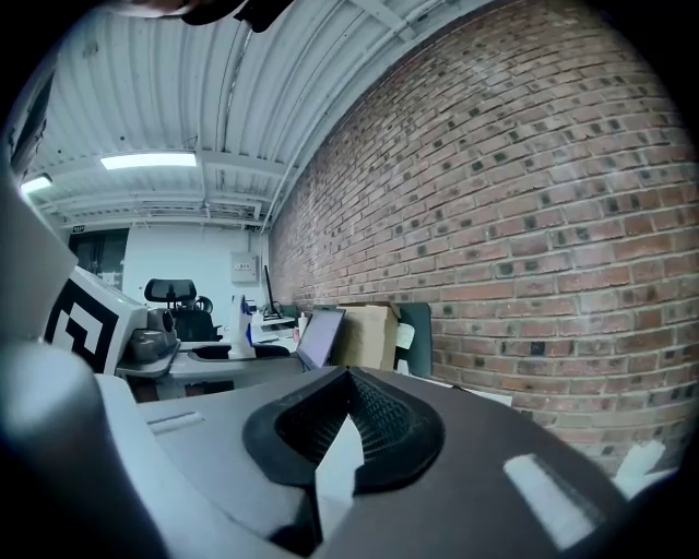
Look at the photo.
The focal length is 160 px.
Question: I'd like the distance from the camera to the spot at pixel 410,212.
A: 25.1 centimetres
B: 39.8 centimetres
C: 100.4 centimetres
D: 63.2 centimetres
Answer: D

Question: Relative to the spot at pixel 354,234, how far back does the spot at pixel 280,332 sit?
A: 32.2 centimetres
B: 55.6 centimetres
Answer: A

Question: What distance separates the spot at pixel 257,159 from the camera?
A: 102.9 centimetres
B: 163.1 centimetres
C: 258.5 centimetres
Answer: B

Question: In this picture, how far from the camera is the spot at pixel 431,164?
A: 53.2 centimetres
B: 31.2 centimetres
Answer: A

